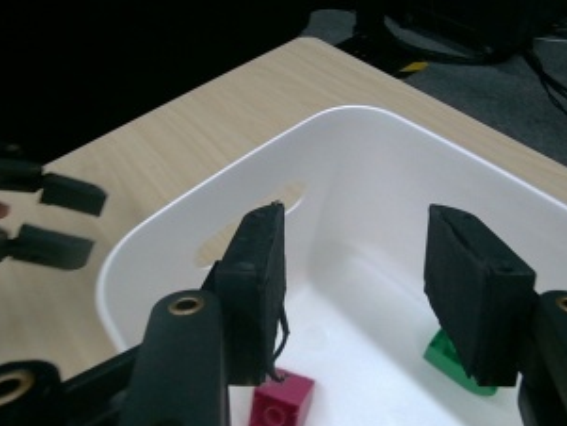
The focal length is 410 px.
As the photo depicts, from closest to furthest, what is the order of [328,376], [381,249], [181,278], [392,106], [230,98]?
[181,278]
[328,376]
[381,249]
[392,106]
[230,98]

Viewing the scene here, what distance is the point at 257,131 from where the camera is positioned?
466 mm

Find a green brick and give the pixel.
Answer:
[449, 357]

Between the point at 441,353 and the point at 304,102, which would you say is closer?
the point at 441,353

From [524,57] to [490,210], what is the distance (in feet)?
5.620

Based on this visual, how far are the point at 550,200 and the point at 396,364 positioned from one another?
158 mm

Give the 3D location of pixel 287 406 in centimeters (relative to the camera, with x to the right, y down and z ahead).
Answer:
(0.3, 11.4, 24.3)

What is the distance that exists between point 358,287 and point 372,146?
0.123 meters

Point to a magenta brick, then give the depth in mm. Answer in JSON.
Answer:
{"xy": [283, 400], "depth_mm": 243}

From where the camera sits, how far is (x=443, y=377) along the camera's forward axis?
0.890 feet

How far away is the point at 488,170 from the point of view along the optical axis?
199 mm

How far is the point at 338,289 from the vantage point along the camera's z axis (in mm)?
323

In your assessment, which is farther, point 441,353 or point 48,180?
point 48,180

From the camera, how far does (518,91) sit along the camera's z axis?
1427mm

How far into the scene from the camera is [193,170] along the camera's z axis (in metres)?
0.437

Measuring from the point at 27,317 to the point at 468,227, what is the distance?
371mm

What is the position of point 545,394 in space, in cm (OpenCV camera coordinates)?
(4.3, 3.0, 6.3)

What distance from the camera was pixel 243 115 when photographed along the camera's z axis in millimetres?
485

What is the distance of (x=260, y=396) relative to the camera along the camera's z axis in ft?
0.817
